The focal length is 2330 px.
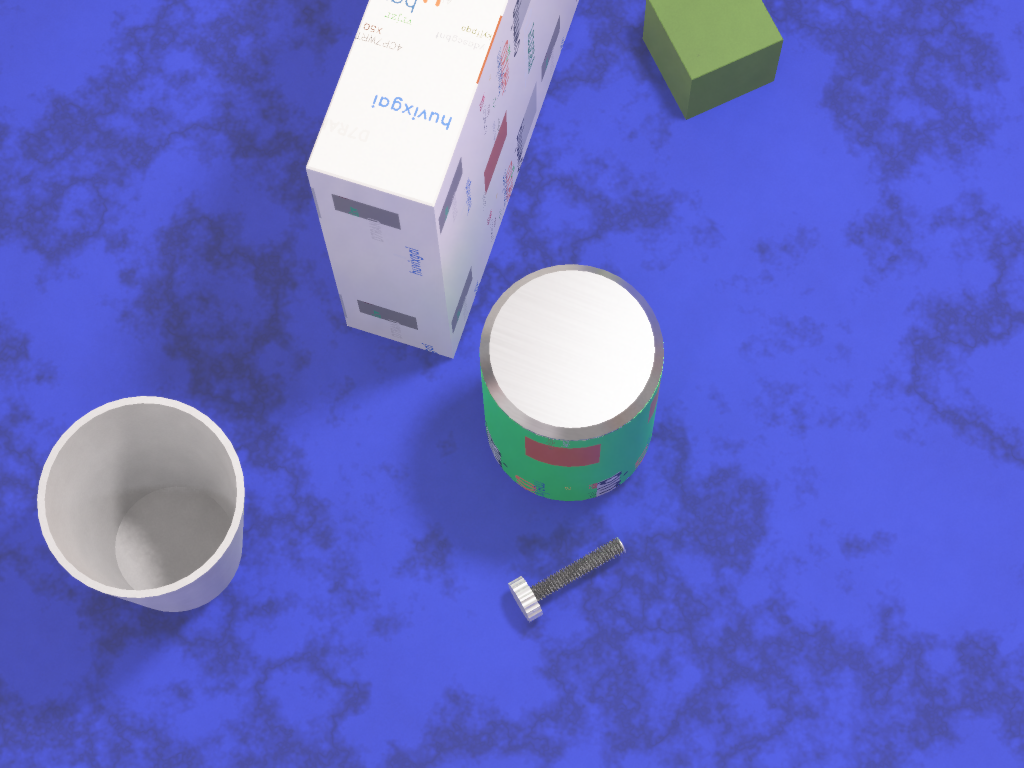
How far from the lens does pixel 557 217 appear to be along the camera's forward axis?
3.491ft

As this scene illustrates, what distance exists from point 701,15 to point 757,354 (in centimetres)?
15.4

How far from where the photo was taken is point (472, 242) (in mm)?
992

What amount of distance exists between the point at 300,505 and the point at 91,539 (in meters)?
0.095

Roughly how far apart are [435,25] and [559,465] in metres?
0.194

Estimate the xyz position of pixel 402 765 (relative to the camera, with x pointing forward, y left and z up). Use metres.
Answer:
(0.994, 0.047, -0.163)

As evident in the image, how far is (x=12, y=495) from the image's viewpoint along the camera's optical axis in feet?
3.380

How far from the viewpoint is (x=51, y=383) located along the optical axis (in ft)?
3.428

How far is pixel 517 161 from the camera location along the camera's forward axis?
1054 mm

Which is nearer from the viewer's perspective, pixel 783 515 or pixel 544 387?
pixel 544 387

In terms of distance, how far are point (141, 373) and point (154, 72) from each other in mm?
147

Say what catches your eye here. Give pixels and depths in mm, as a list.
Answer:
- can [570,381]: 927 mm
- cup [145,503]: 1024 mm

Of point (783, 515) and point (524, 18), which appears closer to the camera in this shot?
point (524, 18)

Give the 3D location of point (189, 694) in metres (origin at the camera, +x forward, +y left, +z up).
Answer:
(1.004, 0.139, -0.134)

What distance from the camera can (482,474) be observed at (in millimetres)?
1030

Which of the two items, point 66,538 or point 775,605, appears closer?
point 66,538

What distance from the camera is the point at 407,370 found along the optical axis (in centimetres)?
104.4

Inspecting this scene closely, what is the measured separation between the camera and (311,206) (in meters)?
1.067
